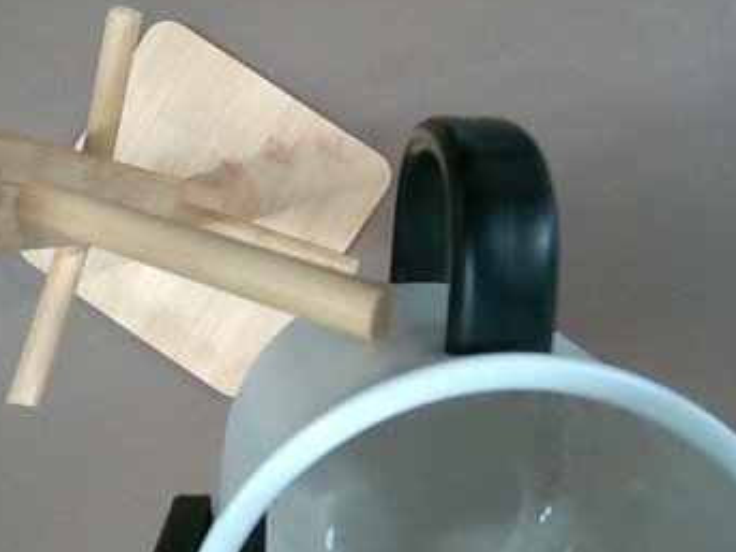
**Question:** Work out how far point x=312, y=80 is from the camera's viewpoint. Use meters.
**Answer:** Around 0.470 m.

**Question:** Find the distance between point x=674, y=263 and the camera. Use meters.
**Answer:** Around 0.486 m.

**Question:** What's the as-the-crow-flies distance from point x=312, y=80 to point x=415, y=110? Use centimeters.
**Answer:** Around 6.1 cm.

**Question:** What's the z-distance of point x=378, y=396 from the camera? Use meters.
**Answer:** Around 0.121 m.

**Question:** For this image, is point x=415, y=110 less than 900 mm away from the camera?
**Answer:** Yes.

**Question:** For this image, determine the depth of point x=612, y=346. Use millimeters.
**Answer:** Around 488 mm.

